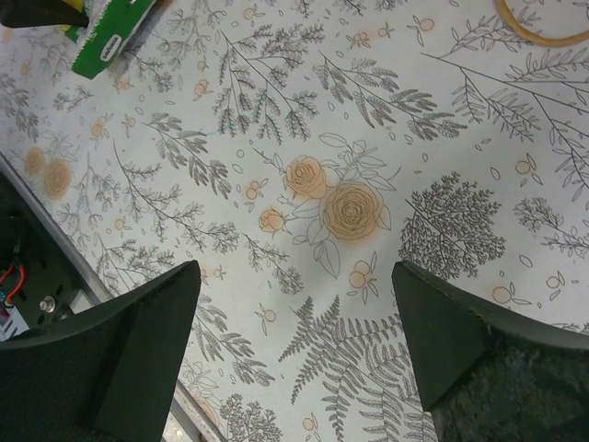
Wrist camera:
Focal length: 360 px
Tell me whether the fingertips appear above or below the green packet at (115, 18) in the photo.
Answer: below
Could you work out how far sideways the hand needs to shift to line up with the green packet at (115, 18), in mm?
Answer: 152 mm left
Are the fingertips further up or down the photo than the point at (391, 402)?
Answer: up
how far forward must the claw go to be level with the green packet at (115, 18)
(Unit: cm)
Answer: 23.9 cm
